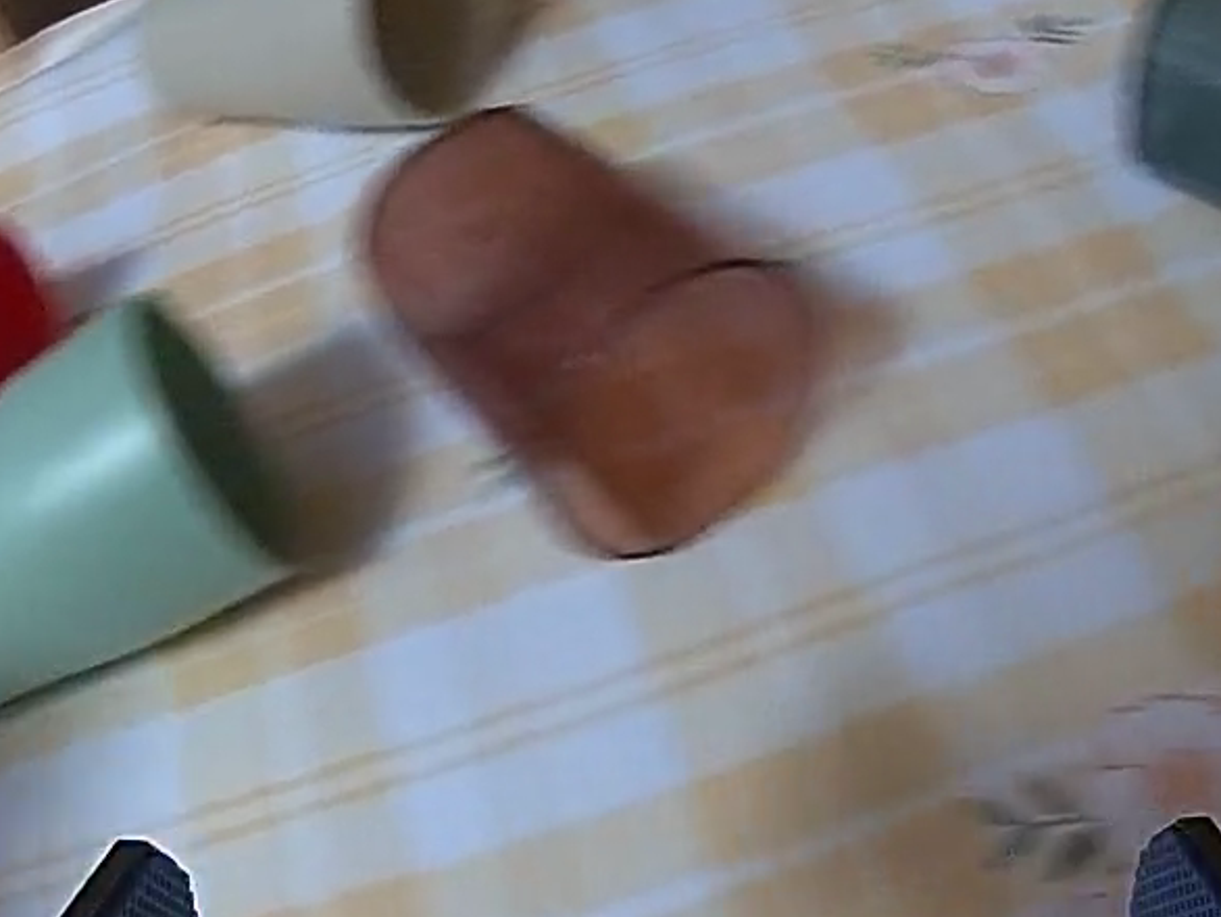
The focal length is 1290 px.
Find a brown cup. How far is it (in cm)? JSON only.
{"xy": [632, 361], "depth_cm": 23.7}
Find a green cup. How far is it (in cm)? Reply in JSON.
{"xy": [101, 511], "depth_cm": 24.0}
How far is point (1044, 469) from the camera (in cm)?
27.3
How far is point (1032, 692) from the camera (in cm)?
24.4
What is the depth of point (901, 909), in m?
0.224
